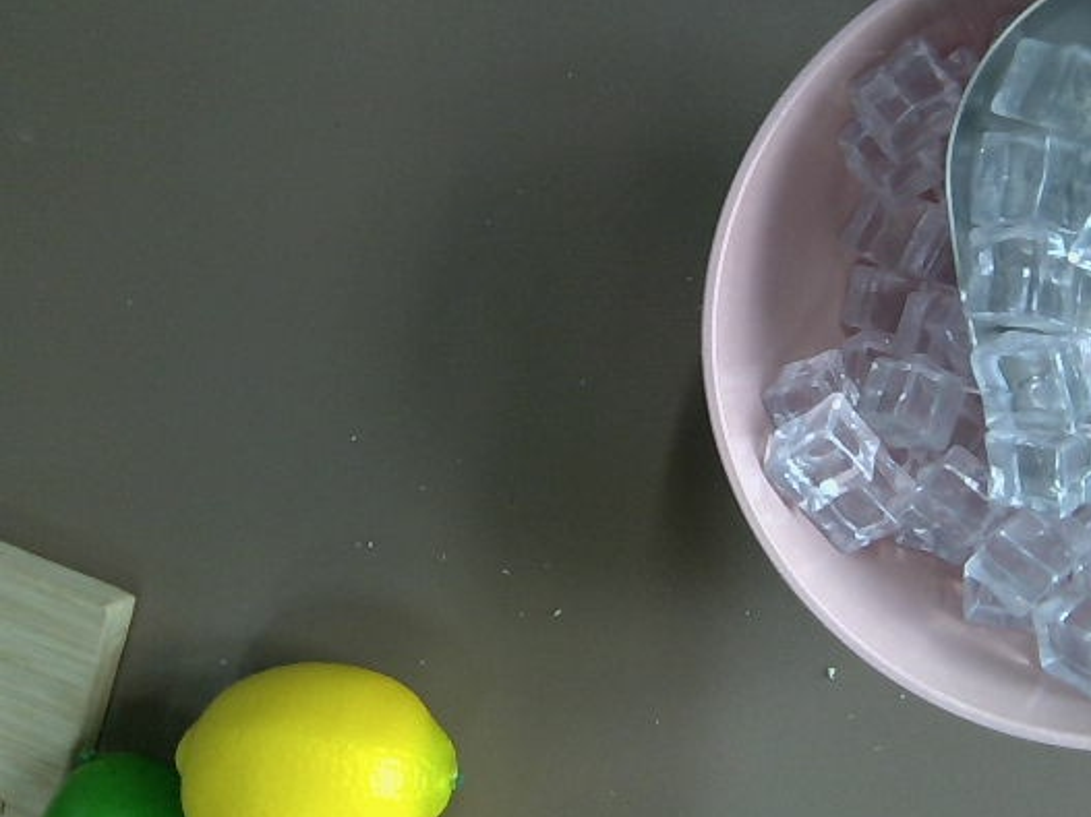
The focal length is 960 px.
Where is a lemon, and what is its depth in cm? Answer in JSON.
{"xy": [311, 751], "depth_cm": 30.3}
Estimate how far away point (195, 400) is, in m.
0.364
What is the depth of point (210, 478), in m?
0.364
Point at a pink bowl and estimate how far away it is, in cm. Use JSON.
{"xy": [891, 600], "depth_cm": 27.7}
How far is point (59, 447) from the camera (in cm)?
37.0
